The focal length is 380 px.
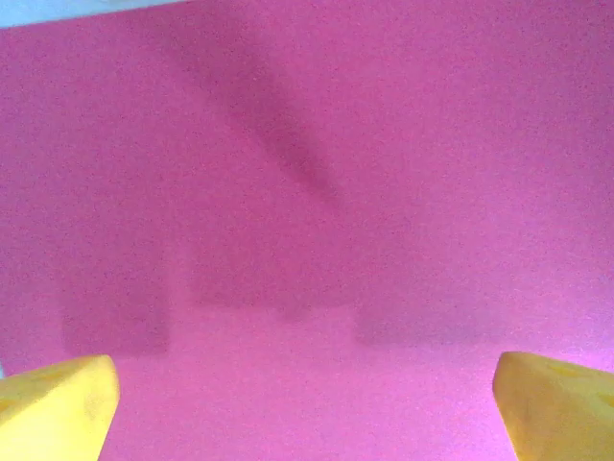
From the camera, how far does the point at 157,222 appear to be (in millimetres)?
101

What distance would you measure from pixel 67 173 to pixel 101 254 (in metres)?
0.023

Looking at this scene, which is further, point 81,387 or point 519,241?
point 519,241

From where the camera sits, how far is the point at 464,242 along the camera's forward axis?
0.102 m

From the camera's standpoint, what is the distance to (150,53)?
0.301 feet

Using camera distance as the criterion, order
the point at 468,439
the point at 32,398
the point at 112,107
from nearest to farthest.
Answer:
the point at 32,398, the point at 112,107, the point at 468,439

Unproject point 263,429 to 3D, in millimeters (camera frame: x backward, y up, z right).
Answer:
(-114, -60, -12)

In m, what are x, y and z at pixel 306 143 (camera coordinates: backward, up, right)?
(-0.096, 0.022, 0.001)

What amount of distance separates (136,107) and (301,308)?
6.8 cm

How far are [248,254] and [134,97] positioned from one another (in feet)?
0.162

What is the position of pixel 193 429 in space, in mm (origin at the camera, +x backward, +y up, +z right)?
(-114, -60, -33)

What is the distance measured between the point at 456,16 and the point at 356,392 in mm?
104

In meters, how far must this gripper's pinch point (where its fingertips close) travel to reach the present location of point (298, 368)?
0.017

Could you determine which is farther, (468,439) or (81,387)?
(468,439)

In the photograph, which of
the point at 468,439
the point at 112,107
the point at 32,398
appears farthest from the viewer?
the point at 468,439

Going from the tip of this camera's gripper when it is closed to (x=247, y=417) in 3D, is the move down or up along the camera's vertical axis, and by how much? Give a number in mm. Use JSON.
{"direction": "down", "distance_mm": 21}

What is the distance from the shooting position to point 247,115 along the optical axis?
9.5 cm

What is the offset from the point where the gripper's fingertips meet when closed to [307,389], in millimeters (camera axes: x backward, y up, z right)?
(-18, -11, 1)

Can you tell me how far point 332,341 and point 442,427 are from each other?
0.147 ft

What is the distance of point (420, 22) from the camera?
0.295 ft

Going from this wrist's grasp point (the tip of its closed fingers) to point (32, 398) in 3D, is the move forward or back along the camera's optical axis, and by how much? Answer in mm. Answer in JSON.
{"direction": "back", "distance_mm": 23}

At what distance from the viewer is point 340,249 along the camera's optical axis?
0.335 ft

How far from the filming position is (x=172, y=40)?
0.091 meters

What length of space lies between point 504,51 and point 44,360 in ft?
0.494

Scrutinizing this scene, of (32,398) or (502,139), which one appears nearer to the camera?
(32,398)

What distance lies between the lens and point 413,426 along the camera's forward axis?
0.373ft

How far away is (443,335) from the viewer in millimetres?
107
